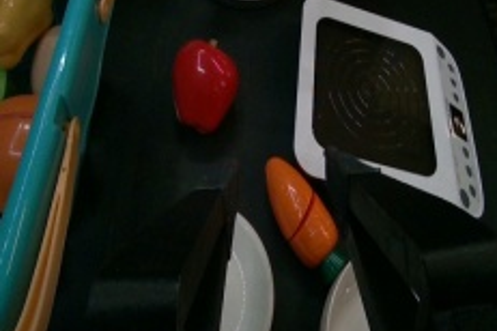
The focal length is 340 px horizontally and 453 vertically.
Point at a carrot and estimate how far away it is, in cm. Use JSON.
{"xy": [300, 209], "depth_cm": 24.3}
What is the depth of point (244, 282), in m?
0.237
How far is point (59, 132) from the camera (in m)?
0.132
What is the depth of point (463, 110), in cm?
33.1
